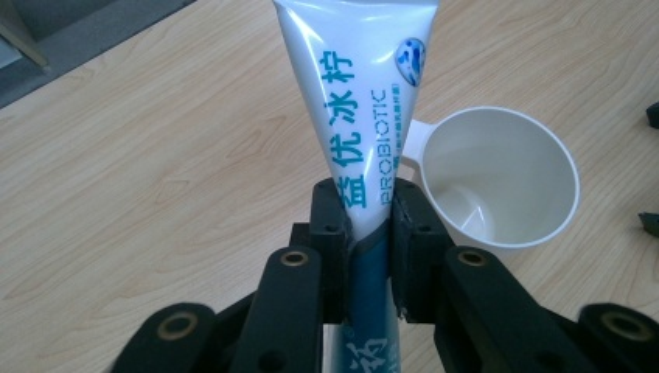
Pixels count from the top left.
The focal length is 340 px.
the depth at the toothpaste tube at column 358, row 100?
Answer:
3.2 inches
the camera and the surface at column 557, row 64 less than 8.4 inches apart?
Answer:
no
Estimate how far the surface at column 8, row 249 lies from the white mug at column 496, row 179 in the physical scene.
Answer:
14.6 inches
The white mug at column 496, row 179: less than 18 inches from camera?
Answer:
yes
